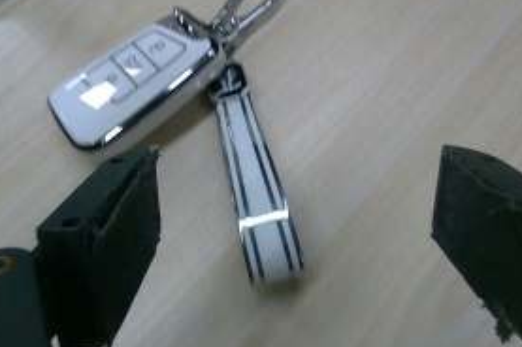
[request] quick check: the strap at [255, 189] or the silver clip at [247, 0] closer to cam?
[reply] The strap.
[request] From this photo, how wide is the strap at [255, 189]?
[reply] About 1.5 cm.
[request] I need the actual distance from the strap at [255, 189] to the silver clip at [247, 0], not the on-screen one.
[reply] About 10.3 cm.
